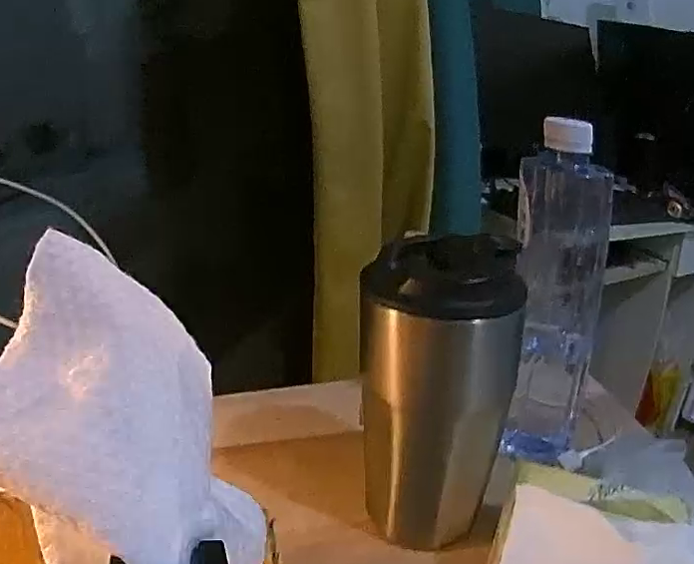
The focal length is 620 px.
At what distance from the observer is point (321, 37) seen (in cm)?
81.0

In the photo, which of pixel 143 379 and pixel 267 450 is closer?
pixel 143 379

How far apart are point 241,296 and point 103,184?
0.304 metres

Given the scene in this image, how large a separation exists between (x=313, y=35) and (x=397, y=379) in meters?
0.638

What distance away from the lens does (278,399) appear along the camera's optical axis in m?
0.497

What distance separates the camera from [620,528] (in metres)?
0.273

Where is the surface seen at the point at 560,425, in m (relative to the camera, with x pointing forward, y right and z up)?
(0.413, 0.157, -0.092)

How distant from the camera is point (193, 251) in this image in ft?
3.138

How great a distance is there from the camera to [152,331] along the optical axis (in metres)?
0.124

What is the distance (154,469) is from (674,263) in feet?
4.914

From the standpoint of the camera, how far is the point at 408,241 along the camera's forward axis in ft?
1.100

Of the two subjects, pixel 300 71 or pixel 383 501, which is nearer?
pixel 383 501

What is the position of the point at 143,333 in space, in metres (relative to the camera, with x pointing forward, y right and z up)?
(0.122, -0.042, -0.010)

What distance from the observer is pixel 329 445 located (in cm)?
43.9

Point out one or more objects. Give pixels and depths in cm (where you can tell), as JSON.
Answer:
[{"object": "steel tumbler", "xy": [437, 394], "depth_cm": 30.0}, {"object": "white embossed cloth", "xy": [94, 394], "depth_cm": 10.8}, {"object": "clear water bottle", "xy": [560, 283]}, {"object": "tabletop", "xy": [306, 477], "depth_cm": 40.2}]

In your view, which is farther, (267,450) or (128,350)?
(267,450)

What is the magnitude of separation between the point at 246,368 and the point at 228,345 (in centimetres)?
5.9

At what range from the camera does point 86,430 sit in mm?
103
